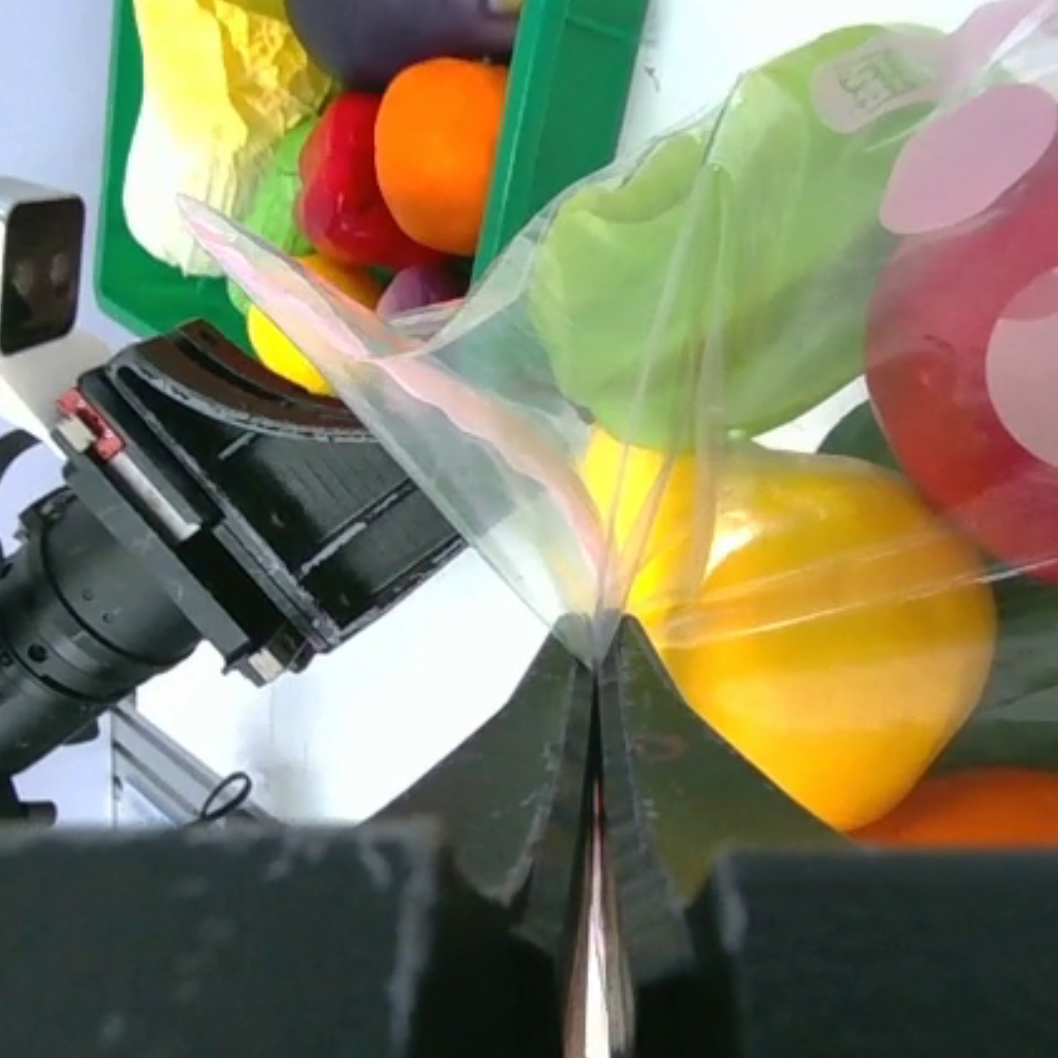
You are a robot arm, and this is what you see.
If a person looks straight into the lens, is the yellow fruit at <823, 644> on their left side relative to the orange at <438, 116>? yes
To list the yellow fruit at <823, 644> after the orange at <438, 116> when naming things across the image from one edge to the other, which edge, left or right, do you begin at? left
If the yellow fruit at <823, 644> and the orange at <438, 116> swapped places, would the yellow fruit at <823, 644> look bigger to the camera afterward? no
